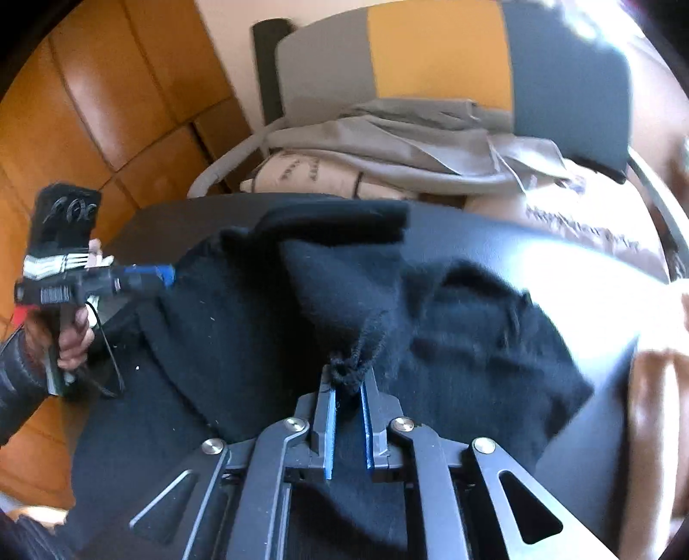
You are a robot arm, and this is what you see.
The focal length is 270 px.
The beige garment at (388, 142) further away than the dark round table at (474, 233)? Yes or no?
Answer:
yes
The spot at (376, 435) further away than the black knit garment at (241, 328)? Yes or no?
Answer:
no
The spot at (326, 91) further away than the spot at (356, 221)? Yes or no?
Answer:
yes
The spot at (513, 158) further away than the spot at (365, 495)? Yes or no?
Answer:
yes
The spot at (223, 237) further away than the spot at (512, 422)? Yes or no?
Answer:
yes
What is the direct line distance between the black knit garment at (241, 328) and the spot at (376, 435), in mm? No need to be exact.
Answer:
Roughly 169 mm.
